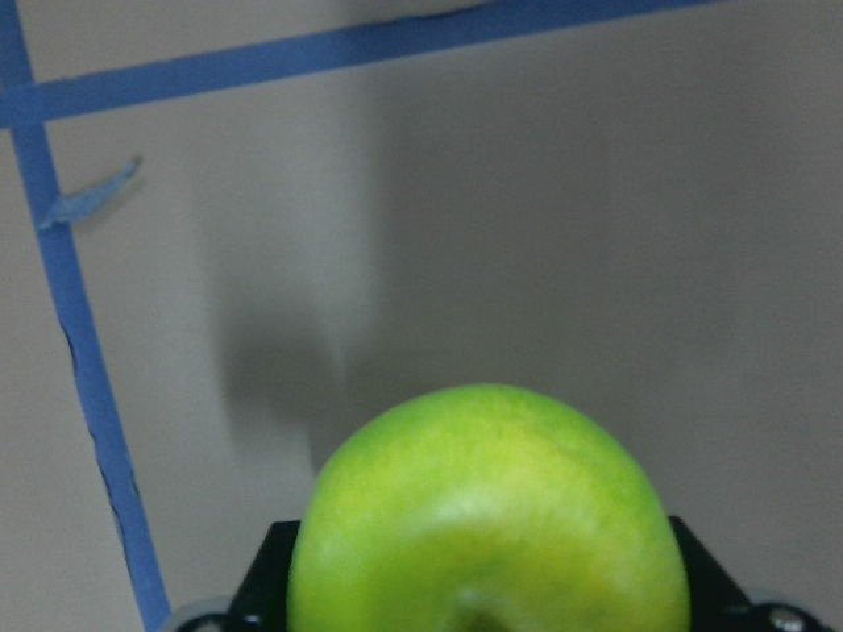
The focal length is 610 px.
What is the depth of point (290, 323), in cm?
16.8
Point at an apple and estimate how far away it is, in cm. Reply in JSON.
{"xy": [481, 510], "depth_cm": 12.0}
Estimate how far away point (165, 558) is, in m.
0.181
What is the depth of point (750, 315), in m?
0.168
